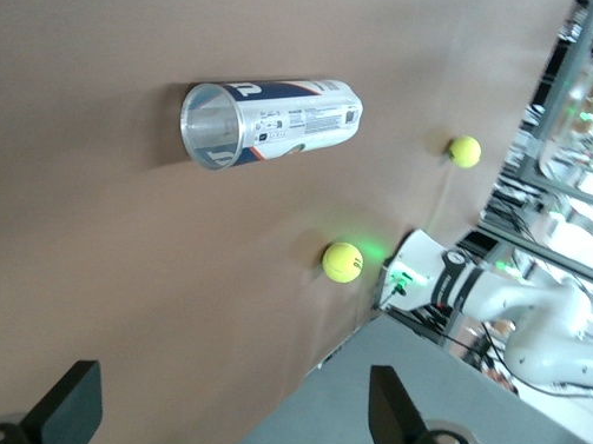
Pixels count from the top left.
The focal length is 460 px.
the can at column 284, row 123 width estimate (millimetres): 69
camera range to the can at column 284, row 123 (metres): 0.420
